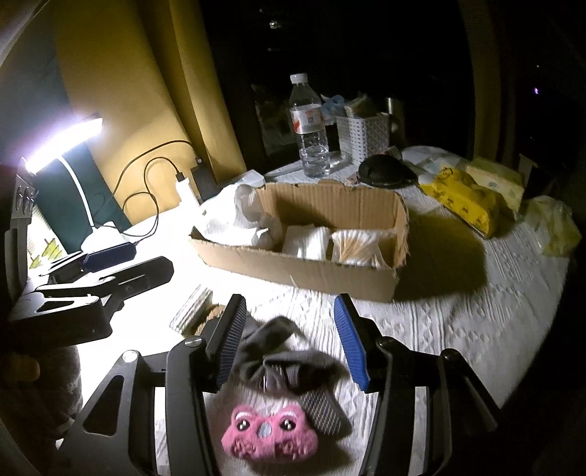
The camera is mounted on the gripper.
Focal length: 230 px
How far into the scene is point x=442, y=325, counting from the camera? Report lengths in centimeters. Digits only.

18.7

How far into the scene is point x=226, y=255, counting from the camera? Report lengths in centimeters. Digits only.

26.4

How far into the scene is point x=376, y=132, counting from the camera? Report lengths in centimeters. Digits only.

43.6

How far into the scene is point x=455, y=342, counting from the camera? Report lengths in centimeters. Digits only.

16.8

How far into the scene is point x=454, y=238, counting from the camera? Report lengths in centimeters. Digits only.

27.0

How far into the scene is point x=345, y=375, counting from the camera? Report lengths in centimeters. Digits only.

17.8

